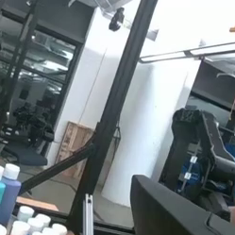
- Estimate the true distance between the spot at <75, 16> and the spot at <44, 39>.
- 502mm.
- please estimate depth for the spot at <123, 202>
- 3987mm.
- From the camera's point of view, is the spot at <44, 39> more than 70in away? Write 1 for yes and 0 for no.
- 1
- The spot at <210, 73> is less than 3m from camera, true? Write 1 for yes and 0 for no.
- 0
